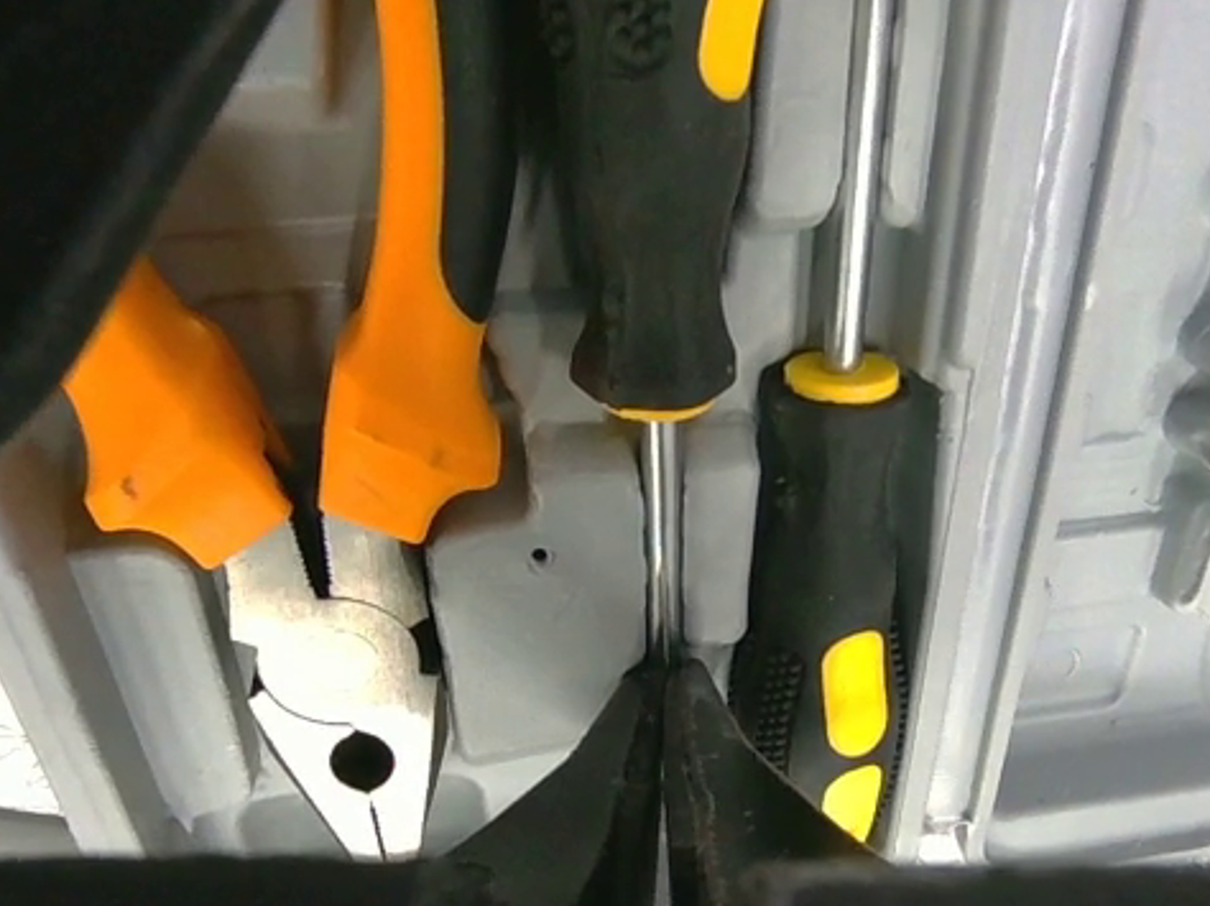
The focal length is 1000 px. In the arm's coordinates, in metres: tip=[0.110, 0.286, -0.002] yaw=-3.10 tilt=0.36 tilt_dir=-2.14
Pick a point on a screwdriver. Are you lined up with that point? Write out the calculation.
Screwdriver: pixel (815, 685)
Where the gripper would land: (675, 692)
Gap right in the picture ≈ 0.015 m
Gap up in the picture ≈ 0.011 m
Picture right, in the arm's axes = (cos(yaw), sin(yaw)) = (cos(-3.10), sin(-3.10)) = (-0.999, -0.042)
Picture up, in the arm's axes = (-sin(yaw), cos(yaw)) = (0.042, -0.999)
Move = gap right × picture right + gap up × picture up = 0.015 × (-0.999, -0.042) + 0.011 × (0.042, -0.999) = (-0.015, -0.012) m
Target = tip + move = (0.110, 0.286) + (-0.015, -0.012) = (0.095, 0.274) m
Length of the move = √((-0.015)² + (-0.012)²) = 0.019 m
Lined up (within 0.02 m)? 0.019 < 0.02, so yes
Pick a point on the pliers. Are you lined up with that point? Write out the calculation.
Pliers: pixel (192, 465)
Where the gripper would land: (675, 692)
Gap right in the picture ≈ -0.053 m
Gap up in the picture ≈ 0.049 m
Picture right, in the arm's axes = (cos(yaw), sin(yaw)) = (cos(-3.10), sin(-3.10)) = (-0.999, -0.042)
Picture up, in the arm's axes = (-sin(yaw), cos(yaw)) = (0.042, -0.999)
Move = gap right × picture right + gap up × picture up = -0.053 × (-0.999, -0.042) + 0.049 × (0.042, -0.999) = (0.055, -0.047) m
Target = tip + move = (0.110, 0.286) + (0.055, -0.047) = (0.165, 0.239) m
Length of the move = √(0.055² + (-0.047)²) = 0.072 m
Lined up (within 0.02 m)? 0.072 ≥ 0.02, so no
